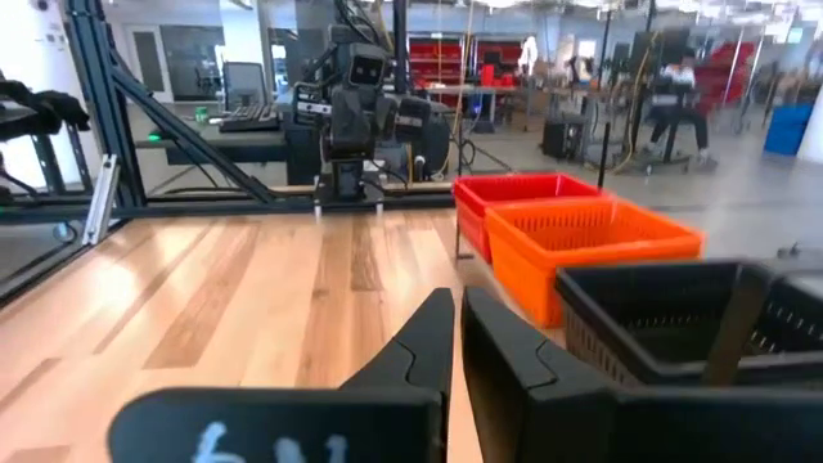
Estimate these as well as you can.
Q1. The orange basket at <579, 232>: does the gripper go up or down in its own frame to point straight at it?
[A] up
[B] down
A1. B

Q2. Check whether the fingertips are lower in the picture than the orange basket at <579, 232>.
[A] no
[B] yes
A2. B

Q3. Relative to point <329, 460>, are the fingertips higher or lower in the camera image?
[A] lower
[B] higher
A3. B

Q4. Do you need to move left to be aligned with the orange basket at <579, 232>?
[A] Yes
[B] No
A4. B

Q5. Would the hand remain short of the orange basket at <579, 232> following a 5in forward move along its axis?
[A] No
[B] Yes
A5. B

